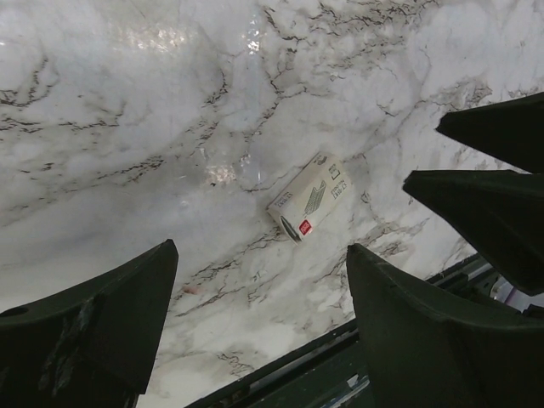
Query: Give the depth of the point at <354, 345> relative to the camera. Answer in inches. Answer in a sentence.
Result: The point at <354, 345> has a depth from the camera of 13.1 in.
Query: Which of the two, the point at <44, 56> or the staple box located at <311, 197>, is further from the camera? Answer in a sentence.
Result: Comparing the point at <44, 56> with the staple box located at <311, 197>, the object at greater depth is the staple box located at <311, 197>.
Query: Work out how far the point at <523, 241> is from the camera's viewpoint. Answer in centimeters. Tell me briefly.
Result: The point at <523, 241> is at a depth of 15.2 cm.
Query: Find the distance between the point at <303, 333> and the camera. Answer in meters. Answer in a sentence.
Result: The point at <303, 333> has a depth from the camera of 0.281 m.
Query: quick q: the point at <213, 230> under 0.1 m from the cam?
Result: No.
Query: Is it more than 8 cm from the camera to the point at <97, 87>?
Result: Yes.
